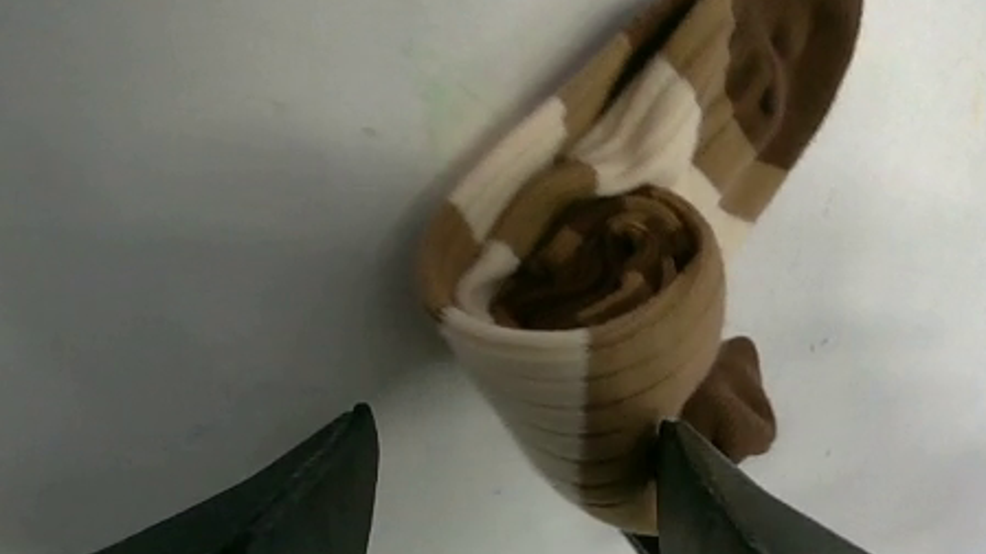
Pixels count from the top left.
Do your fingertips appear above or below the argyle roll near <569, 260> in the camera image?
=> below
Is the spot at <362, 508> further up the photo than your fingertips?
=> no
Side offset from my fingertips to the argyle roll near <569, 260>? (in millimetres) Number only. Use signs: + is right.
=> 9
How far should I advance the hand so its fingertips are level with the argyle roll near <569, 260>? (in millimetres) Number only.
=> 29
